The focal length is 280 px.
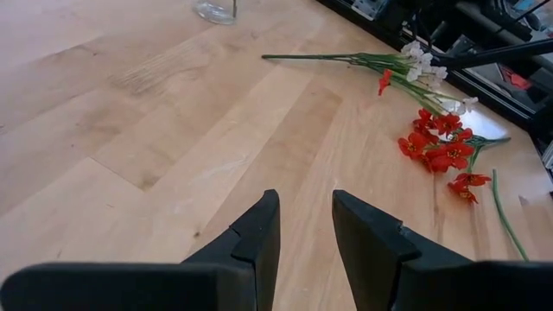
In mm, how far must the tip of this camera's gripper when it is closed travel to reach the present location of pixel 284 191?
129

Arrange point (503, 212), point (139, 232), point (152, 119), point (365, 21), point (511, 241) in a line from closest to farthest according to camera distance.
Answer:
point (139, 232) → point (152, 119) → point (511, 241) → point (503, 212) → point (365, 21)

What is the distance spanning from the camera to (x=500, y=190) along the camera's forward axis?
0.377 meters

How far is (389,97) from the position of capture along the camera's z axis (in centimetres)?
41.8

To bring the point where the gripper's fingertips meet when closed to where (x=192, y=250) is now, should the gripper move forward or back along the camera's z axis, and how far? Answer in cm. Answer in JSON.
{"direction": "forward", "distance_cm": 7.0}

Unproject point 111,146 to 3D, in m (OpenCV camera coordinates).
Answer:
(-0.121, -0.009, 0.202)

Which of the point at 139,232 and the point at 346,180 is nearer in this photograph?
the point at 139,232

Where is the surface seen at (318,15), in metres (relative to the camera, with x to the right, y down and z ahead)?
(0.073, -0.264, 0.512)

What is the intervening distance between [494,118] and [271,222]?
2.083 feet

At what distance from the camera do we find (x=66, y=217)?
0.537 ft

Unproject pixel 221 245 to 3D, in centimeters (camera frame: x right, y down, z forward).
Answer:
(-1.3, 2.0, 6.5)

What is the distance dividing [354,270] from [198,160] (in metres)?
0.168

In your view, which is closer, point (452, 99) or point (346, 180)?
point (346, 180)

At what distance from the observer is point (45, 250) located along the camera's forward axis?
0.150 meters

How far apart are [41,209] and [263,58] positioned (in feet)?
0.896

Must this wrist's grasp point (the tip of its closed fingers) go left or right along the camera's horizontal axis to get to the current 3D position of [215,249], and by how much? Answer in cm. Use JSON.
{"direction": "left", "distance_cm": 2.4}

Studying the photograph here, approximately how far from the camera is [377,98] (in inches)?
15.86

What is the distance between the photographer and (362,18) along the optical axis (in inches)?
21.80

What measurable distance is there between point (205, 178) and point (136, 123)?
7.1cm

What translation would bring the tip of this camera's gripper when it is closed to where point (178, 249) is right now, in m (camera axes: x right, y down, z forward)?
(-0.074, 0.038, 0.067)

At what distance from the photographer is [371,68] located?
445 millimetres

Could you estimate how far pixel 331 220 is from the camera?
0.237 metres

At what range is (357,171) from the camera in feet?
0.949

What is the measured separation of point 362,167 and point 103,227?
0.236 m

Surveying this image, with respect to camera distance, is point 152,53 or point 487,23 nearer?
point 152,53

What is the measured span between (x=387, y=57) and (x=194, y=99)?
0.333 metres

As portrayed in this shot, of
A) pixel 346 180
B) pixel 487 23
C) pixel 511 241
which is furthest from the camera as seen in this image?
pixel 487 23
